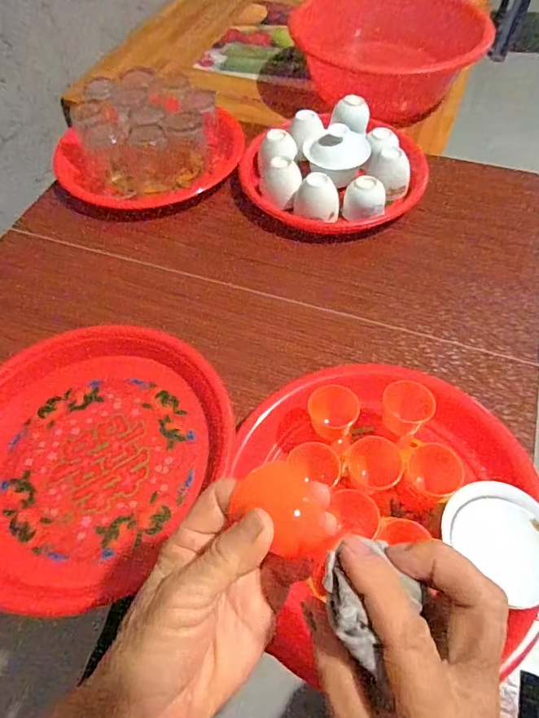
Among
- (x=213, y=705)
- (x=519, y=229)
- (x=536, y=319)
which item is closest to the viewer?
(x=213, y=705)

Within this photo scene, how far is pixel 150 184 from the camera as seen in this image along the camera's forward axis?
64.1 cm

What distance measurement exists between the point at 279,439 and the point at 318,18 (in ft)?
2.33

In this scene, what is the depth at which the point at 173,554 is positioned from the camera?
238mm

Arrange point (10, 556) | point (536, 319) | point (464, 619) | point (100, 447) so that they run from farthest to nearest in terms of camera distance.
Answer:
point (536, 319) → point (100, 447) → point (10, 556) → point (464, 619)

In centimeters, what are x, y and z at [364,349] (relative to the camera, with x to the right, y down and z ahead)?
(9.8, -1.0, 48.8)

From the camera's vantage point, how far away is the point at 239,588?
9.60 inches

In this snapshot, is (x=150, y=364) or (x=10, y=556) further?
(x=150, y=364)

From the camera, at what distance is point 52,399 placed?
18.24 inches

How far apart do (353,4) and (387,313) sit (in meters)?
0.56

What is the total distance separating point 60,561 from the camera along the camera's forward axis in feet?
1.26

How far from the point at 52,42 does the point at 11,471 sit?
76.3cm

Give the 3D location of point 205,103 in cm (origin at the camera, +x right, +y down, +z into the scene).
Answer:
(-8.5, -33.9, 62.5)

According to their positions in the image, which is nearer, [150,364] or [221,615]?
[221,615]

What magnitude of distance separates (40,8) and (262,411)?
79.6 centimetres

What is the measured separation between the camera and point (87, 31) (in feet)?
2.86

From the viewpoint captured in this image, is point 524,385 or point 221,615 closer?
point 221,615

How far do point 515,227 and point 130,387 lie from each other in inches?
19.69

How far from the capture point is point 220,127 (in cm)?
65.1

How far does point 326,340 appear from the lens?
1.653 ft

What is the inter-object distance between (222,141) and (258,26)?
21.83 inches

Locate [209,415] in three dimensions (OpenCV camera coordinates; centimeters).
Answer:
(-5.6, 5.3, 44.1)

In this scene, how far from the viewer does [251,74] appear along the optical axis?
0.87m
